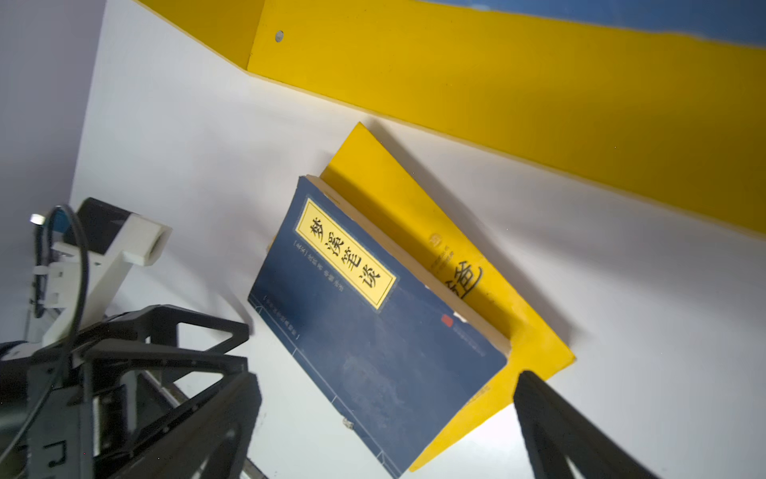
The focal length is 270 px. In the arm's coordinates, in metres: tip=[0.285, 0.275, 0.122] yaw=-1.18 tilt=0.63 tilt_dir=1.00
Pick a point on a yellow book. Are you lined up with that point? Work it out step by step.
Yellow book: at (392, 200)
Going straight down, the gripper lands at: (434, 324)
Error right in the picture ≈ -0.034 m
Error up in the picture ≈ 0.079 m
Picture right, in the arm's axes = (cos(yaw), sin(yaw)) = (cos(-1.18), sin(-1.18)) = (0.381, -0.925)
Picture up, in the arm's axes = (-sin(yaw), cos(yaw)) = (0.925, 0.381)
Move = error right × picture right + error up × picture up = -0.034 × (0.381, -0.925) + 0.079 × (0.925, 0.381) = (0.060, 0.062) m
Goal = tip + move = (0.285, 0.275) + (0.060, 0.062) = (0.345, 0.337) m
Distance to move = √(0.060² + 0.062²) = 0.086 m
Lined up (within 0.02 m)? 0.086 ≥ 0.02, so no
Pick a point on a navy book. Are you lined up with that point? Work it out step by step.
Navy book: at (395, 348)
Going straight down, the gripper lands at: (434, 324)
Error right in the picture ≈ -0.029 m
Error up in the picture ≈ -0.020 m
Picture right, in the arm's axes = (cos(yaw), sin(yaw)) = (cos(-1.18), sin(-1.18)) = (0.381, -0.925)
Picture up, in the arm's axes = (-sin(yaw), cos(yaw)) = (0.925, 0.381)
Move = error right × picture right + error up × picture up = -0.029 × (0.381, -0.925) + (-0.020) × (0.925, 0.381) = (-0.030, 0.019) m
Goal = tip + move = (0.285, 0.275) + (-0.030, 0.019) = (0.255, 0.294) m
Distance to move = √((-0.030)² + 0.019²) = 0.036 m
Lined up (within 0.02 m)? 0.036 ≥ 0.02, so no
